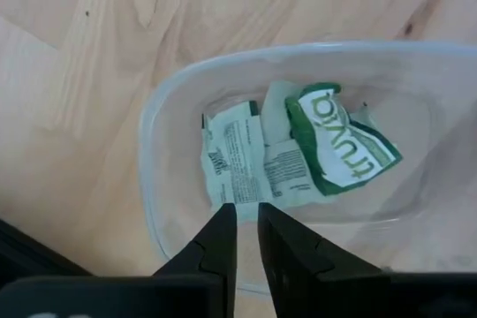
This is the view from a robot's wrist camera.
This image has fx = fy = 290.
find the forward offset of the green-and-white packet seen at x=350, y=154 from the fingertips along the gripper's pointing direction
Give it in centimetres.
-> 1.7 cm
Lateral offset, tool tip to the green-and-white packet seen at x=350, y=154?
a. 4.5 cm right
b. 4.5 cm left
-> a
